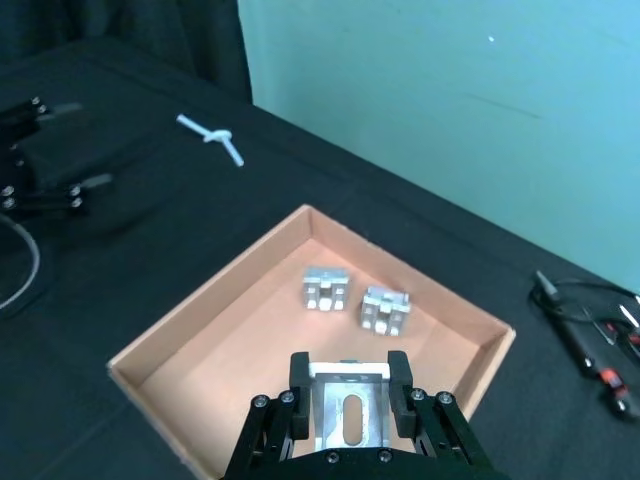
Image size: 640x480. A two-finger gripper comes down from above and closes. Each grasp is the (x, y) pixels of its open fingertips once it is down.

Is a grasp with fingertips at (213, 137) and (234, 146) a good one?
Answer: No

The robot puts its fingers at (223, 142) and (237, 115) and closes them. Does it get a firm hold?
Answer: No

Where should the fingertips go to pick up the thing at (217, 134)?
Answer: [[208, 154], [217, 125]]

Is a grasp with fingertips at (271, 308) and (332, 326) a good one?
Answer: No

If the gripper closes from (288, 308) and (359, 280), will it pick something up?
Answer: Yes

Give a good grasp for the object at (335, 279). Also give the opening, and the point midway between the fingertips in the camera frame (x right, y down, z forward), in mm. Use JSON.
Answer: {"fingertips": [[293, 325], [355, 266]], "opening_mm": 78, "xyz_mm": [6, 45, 329]}

